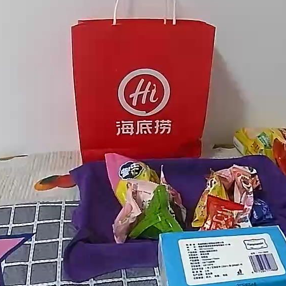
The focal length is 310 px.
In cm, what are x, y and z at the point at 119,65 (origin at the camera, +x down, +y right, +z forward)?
(-12.5, -3.9, 48.2)

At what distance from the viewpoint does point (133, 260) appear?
1.192ft

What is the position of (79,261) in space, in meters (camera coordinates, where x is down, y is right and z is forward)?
(0.141, -0.081, 0.353)

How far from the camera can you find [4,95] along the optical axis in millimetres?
586

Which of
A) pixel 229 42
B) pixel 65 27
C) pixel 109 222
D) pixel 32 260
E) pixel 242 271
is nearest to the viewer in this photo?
pixel 242 271

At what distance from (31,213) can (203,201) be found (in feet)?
0.881

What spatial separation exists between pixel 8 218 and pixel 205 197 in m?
0.310

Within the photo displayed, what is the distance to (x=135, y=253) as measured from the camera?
0.361 meters

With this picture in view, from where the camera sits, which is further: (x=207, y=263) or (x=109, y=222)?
(x=109, y=222)

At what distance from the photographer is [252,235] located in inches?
13.29

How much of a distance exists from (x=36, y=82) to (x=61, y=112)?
0.272 feet

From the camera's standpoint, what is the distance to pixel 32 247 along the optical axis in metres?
0.398

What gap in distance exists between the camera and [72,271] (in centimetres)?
34.9

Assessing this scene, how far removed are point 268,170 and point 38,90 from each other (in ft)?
1.532

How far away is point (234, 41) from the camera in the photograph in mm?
610

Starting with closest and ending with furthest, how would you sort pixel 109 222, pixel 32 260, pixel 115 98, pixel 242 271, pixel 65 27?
pixel 242 271, pixel 32 260, pixel 109 222, pixel 115 98, pixel 65 27

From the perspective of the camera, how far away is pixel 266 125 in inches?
27.99

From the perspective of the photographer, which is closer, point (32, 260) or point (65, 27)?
point (32, 260)

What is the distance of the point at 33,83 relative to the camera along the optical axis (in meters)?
0.588

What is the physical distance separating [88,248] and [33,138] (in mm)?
356

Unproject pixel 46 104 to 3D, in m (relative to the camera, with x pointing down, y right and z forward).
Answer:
(-0.086, -0.196, 0.612)

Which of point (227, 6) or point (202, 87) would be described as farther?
point (227, 6)

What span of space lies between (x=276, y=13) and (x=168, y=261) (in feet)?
1.855
